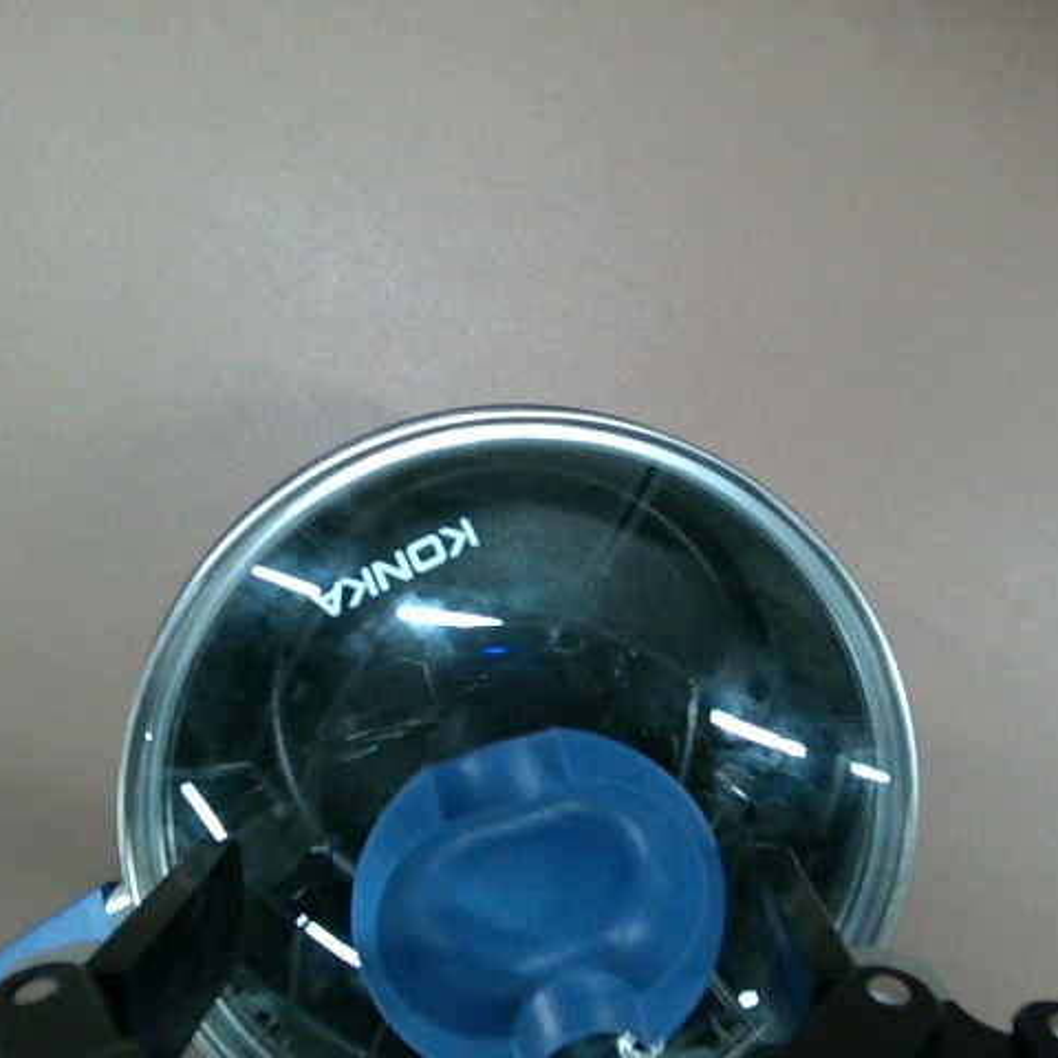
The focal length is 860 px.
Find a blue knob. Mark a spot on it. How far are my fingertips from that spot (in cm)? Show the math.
Where the fingertips would meet: pixel (497, 861), depth ≈ 16.4 cm
Blue knob: pixel (543, 891), depth ≈ 13.5 cm
Forward = object depth - fingertip depth = 13.5 - 16.4 = -2.9 cm
Right of the fingertips ≈ 0.9 cm
Down from the fingertips ≈ -0.6 cm
Total distance = √(forward² + right² + down²) = √((-2.9)² + 0.9² + (-0.6)²) = 3.1 cm
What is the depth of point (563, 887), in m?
0.14
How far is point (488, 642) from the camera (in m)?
0.17
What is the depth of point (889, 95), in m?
0.27
